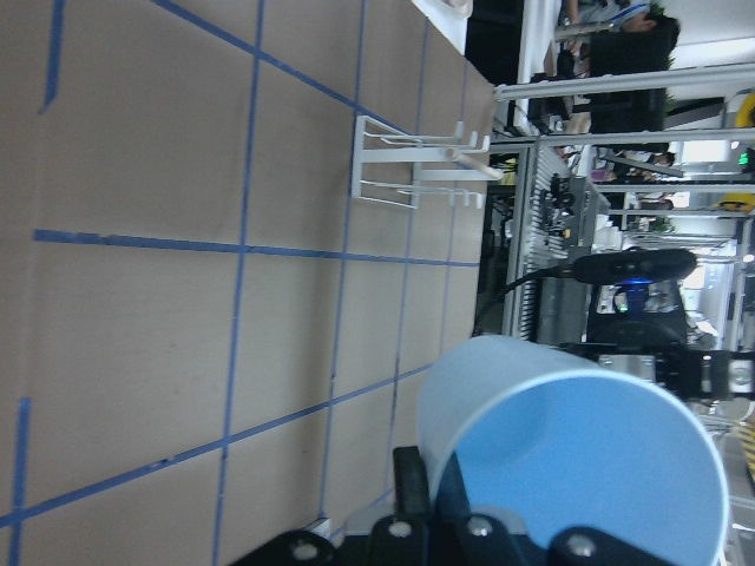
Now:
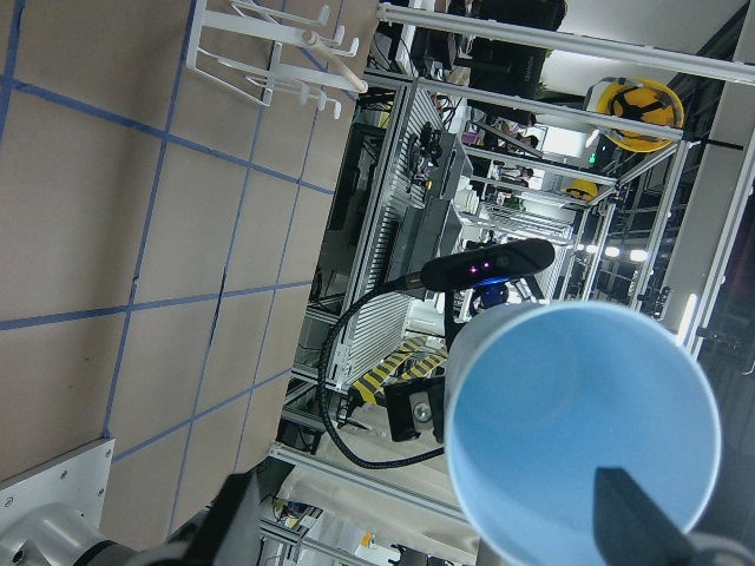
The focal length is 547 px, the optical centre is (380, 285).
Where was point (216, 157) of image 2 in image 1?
[381, 261]
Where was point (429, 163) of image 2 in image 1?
[564, 212]
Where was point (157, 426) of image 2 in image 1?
[359, 503]
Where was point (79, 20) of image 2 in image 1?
[280, 189]
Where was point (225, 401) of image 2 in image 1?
hidden
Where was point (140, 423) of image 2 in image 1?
[347, 502]
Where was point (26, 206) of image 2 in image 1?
[258, 337]
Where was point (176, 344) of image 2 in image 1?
[367, 428]
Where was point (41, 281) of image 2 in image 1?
[271, 393]
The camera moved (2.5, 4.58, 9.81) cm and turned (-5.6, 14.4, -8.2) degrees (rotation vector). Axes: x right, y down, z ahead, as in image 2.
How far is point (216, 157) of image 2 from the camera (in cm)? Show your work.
Same point in image 1: (381, 261)
Lens distortion: small
With the camera's turn undone = (381, 261) rotated by (5.6, -14.4, 8.2) degrees = (248, 196)
Parallax in y = 196 - 157 = 39 px
Pixels from centre = 196 - 285 = -89 px
Depth = (focal length · move down - pixels from centre · move ahead) / parallax = (547 · 4.58 - (-89) · 9.81) / 39 = (2505.26 - (-873.09)) / 39 = 3378.35 / 39 = 86.6 cm
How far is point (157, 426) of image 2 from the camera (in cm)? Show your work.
Same point in image 1: (359, 503)
Lens distortion: small
With the camera's turn undone = (359, 503) rotated by (5.6, -14.4, 8.2) degrees = (192, 437)
Parallax in x = 192 - 157 = 35 px
Pixels from centre = 192 - 380 = -188 px
Depth = (focal length · move right - pixels from centre · move ahead) / parallax = (547 · 2.5 - (-188) · 9.81) / 35 = (1367.5 - (-1844.28)) / 35 = 3211.78 / 35 = 91.8 cm
